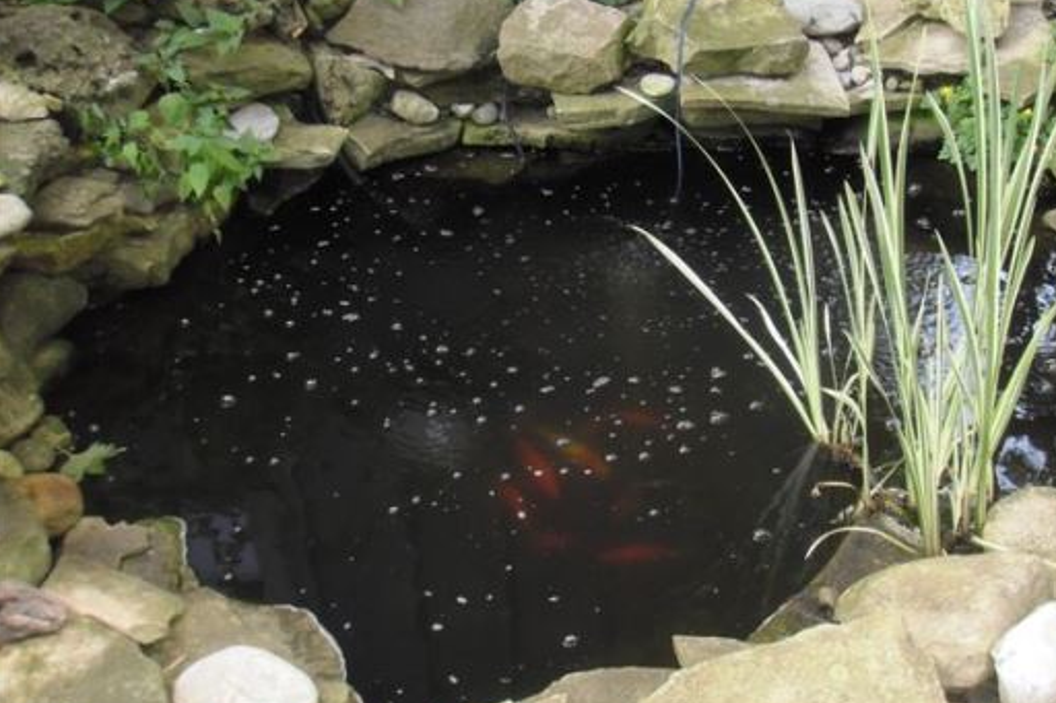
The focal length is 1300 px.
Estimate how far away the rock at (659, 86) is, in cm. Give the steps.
Edges: (638, 85), (676, 85)
Actual size ≈ 11.3 cm
Apparent size = 676 - 638 = 38 px
Distance from the camera = focal length · actual size / apparent size = 1300 · 11.3 / 38 = 386.6 cm
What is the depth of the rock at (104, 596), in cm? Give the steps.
Edges: (53, 569), (171, 626)
Actual size ≈ 19.0 cm
Apparent size = √((171 - 53)² + (626 - 569)²) = 131 px
Distance from the camera = focal length · actual size / apparent size = 1300 · 19.0 / 131 = 188.5 cm
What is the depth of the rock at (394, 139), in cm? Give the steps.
Edges: (342, 153), (462, 122)
Actual size ≈ 35.3 cm
Apparent size = √((462 - 342)² + (153 - 122)²) = 124 px
Distance from the camera = focal length · actual size / apparent size = 1300 · 35.3 / 124 = 370.1 cm
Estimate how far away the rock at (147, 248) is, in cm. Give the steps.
Edges: (96, 286), (202, 217)
Actual size ≈ 30.4 cm
Apparent size = √((202 - 96)² + (286 - 217)²) = 126 px
Distance from the camera = focal length · actual size / apparent size = 1300 · 30.4 / 126 = 313.7 cm
